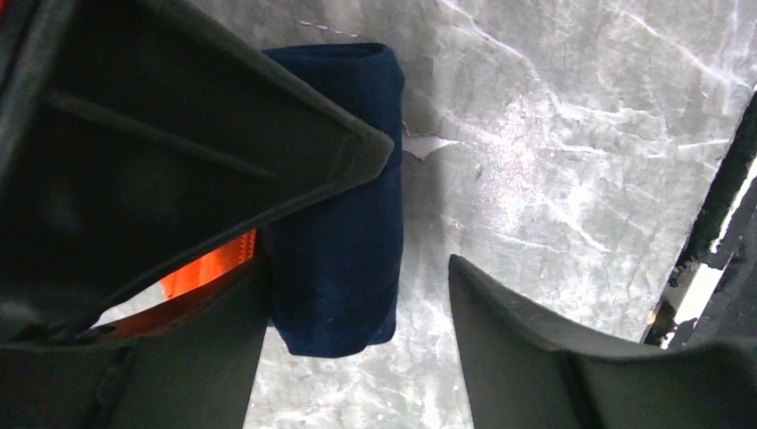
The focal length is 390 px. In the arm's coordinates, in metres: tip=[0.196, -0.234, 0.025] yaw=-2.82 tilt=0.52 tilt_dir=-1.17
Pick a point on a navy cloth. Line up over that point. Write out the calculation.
Navy cloth: at (332, 245)
Spot straight below the gripper: (361, 262)
Gap right in the image ≈ -0.007 m
Gap up in the image ≈ 0.019 m
Image right, in the arm's axes = (cos(yaw), sin(yaw)) = (cos(-2.82), sin(-2.82)) = (-0.949, -0.316)
Image up, in the arm's axes = (-sin(yaw), cos(yaw)) = (0.316, -0.949)
Move = gap right · image right + gap up · image up = -0.007 · (-0.949, -0.316) + 0.019 · (0.316, -0.949) = (0.013, -0.016) m
New position = tip + move = (0.196, -0.234) + (0.013, -0.016) = (0.209, -0.250) m
Length of the move = √(0.013² + (-0.016)²) = 0.021 m
Lined up before moving (within 0.02 m)? 0.021 ≥ 0.02, so no
